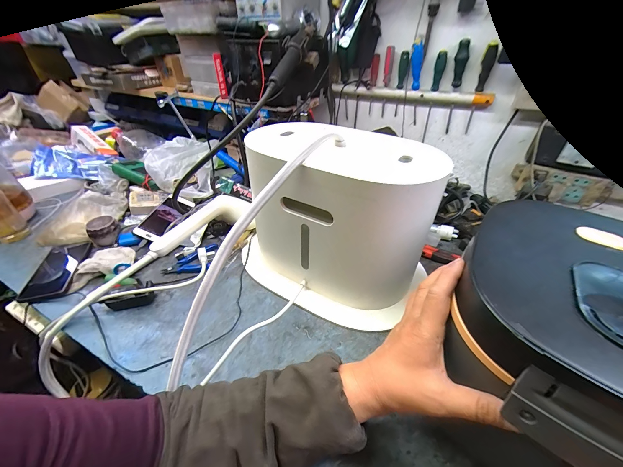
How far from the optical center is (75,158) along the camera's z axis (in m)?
0.817

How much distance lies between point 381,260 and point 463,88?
54.9 centimetres

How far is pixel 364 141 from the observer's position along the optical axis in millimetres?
468

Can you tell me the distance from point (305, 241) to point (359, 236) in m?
0.105

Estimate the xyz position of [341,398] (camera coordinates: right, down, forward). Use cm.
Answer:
(2.9, 16.0, 25.4)

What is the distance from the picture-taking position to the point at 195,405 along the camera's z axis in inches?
11.00

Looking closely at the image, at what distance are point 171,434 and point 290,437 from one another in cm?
12.0

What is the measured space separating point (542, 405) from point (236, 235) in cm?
33.1

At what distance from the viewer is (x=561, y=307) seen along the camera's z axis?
0.713 feet

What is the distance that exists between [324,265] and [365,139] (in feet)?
0.793

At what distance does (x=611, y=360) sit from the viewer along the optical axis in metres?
0.183

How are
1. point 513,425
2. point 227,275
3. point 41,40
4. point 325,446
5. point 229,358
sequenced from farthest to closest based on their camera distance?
point 41,40 → point 227,275 → point 229,358 → point 325,446 → point 513,425

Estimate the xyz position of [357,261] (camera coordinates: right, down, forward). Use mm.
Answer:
(76, 46, 428)

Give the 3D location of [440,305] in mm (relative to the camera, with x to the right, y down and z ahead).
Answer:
(132, 74, 267)

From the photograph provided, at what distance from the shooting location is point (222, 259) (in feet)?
1.097

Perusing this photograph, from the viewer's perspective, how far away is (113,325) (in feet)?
1.507

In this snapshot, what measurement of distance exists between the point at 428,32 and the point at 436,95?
143mm

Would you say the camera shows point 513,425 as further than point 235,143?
No

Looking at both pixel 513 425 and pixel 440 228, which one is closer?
pixel 513 425

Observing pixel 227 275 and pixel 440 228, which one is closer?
pixel 227 275

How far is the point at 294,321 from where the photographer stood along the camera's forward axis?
0.471 meters

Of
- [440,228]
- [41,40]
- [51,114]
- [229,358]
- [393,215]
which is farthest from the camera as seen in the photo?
[51,114]

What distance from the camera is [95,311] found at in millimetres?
477
